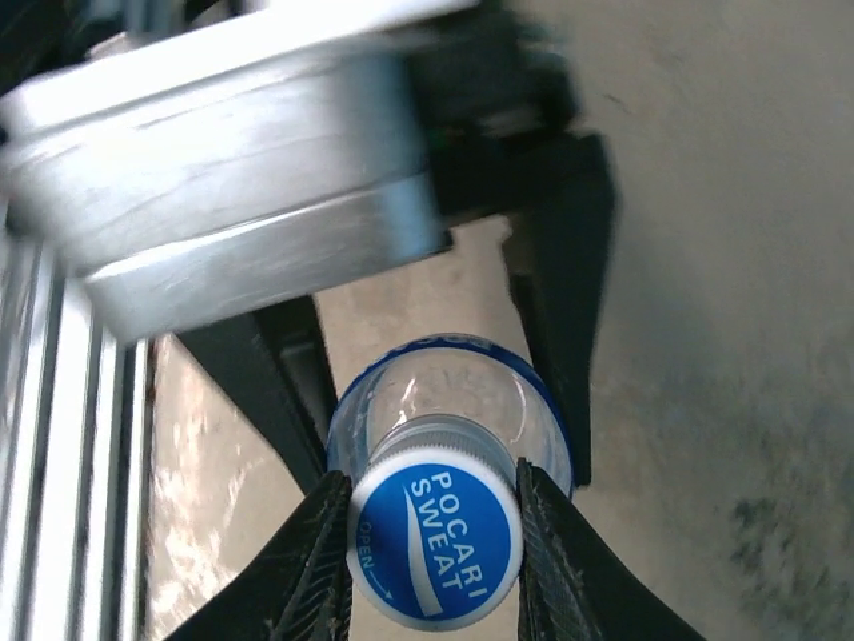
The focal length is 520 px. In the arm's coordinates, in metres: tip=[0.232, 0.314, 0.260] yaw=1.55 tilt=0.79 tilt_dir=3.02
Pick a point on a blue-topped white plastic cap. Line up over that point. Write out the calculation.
Blue-topped white plastic cap: at (434, 554)
Where the gripper would land: (435, 495)
Error right in the image: about -0.001 m
Error up in the image: about -0.008 m
Image right, in the arm's axes = (cos(yaw), sin(yaw)) = (cos(1.55), sin(1.55)) = (0.021, 1.000)
Image up, in the arm's axes = (-sin(yaw), cos(yaw)) = (-1.000, 0.021)
Move = error right * image right + error up * image up = -0.001 * (0.021, 1.000) + (-0.008) * (-1.000, 0.021) = (0.008, -0.001) m
New position = tip + move = (0.232, 0.314) + (0.008, -0.001) = (0.240, 0.313) m
Distance to move = sqrt(0.008^2 + (-0.001)^2) = 0.008 m
Already lined up (within 0.02 m)? 0.008 < 0.02, so yes
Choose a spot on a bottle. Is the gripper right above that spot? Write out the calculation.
Bottle: at (431, 430)
Where the gripper would land: (435, 495)
Error right in the image: about -0.001 m
Error up in the image: about 0.011 m
Image right, in the arm's axes = (cos(yaw), sin(yaw)) = (cos(1.55), sin(1.55)) = (0.021, 1.000)
Image up, in the arm's axes = (-sin(yaw), cos(yaw)) = (-1.000, 0.021)
Move = error right * image right + error up * image up = -0.001 * (0.021, 1.000) + 0.011 * (-1.000, 0.021) = (-0.011, -0.001) m
New position = tip + move = (0.232, 0.314) + (-0.011, -0.001) = (0.221, 0.313) m
Distance to move = sqrt((-0.011)^2 + (-0.001)^2) = 0.011 m
Lined up (within 0.02 m)? 0.011 < 0.02, so yes
